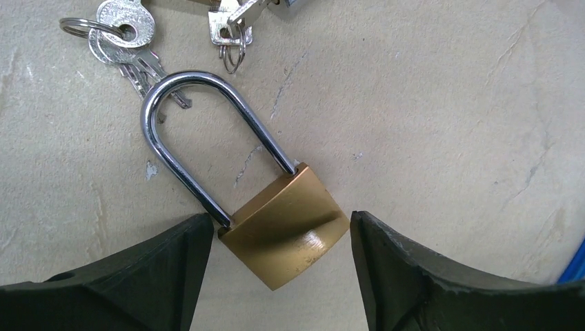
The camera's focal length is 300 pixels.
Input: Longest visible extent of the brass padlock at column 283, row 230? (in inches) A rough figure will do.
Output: My estimate is 5 in.
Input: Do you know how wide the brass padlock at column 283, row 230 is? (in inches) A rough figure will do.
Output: Somewhere near 2 in.
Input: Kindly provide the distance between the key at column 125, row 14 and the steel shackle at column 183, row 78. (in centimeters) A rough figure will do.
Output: About 3 cm, straight-line.
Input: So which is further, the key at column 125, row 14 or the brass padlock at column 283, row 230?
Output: The brass padlock is further.
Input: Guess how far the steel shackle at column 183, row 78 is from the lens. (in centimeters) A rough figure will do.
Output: Around 12 cm.
